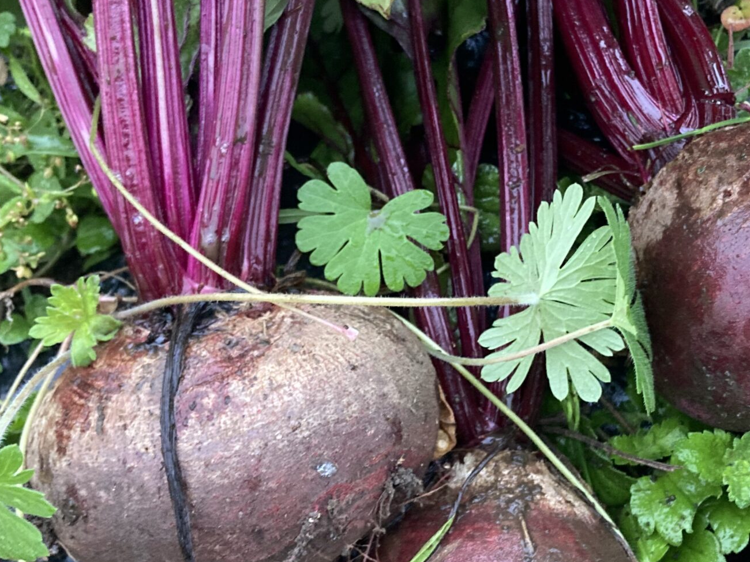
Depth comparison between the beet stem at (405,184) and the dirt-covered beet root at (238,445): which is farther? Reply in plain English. From the camera's viewpoint, the farther of the beet stem at (405,184) and the dirt-covered beet root at (238,445) is the beet stem.
